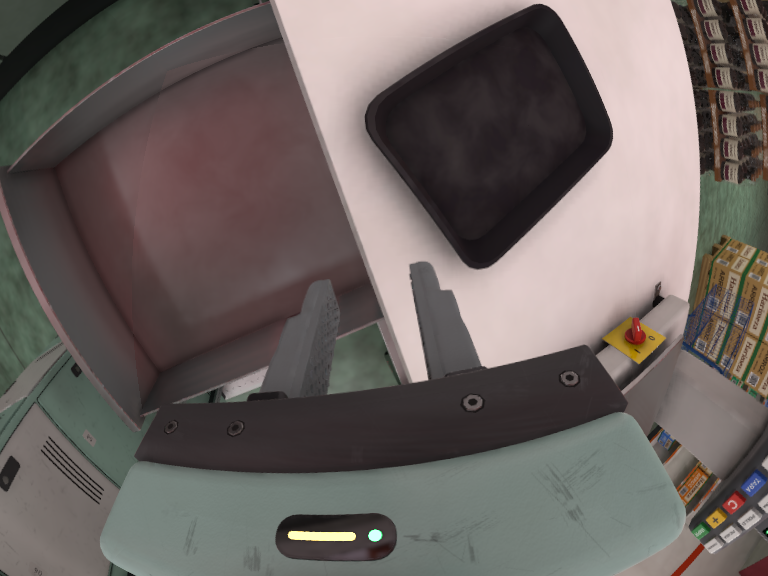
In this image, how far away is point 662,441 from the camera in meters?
3.361

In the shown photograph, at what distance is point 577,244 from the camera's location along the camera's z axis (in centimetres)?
34.8

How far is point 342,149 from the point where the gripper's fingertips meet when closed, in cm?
14.6

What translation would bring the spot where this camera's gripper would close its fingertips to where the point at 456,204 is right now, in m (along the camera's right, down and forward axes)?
(0.071, -0.077, 0.129)

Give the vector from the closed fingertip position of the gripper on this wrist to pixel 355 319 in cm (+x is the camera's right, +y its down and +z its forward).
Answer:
(-3.0, 3.9, 24.5)

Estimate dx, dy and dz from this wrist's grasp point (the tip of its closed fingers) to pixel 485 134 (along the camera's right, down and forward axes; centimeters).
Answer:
(9.9, -14.2, 11.1)

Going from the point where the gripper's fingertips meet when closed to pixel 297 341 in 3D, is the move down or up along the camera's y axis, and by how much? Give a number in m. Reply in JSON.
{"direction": "down", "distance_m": 0.018}

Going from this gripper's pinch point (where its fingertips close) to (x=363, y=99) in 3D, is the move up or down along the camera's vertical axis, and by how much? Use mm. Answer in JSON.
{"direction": "up", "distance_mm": 154}

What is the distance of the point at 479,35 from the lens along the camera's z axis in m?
0.202

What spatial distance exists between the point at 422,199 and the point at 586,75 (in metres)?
0.242

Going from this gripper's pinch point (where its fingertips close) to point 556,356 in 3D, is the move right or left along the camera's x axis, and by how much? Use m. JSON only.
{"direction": "right", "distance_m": 0.042}

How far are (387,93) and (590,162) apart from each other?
23.2cm

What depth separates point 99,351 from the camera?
12.12 inches

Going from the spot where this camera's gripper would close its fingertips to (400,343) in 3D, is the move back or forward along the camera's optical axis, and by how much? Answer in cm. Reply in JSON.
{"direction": "forward", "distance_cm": 17.2}

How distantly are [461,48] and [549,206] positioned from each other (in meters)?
0.169

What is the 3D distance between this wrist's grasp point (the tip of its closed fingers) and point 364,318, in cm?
24.4

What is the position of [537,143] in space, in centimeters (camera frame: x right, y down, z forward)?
(15.7, -14.8, 28.0)

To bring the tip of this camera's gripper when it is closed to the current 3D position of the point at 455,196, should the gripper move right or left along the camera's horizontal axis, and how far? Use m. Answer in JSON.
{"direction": "right", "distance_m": 0.070}

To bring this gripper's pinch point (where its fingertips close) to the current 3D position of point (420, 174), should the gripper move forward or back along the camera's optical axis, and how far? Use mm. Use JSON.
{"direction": "forward", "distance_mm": 110}

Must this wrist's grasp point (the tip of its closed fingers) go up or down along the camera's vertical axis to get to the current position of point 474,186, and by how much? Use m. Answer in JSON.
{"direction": "up", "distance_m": 0.095}
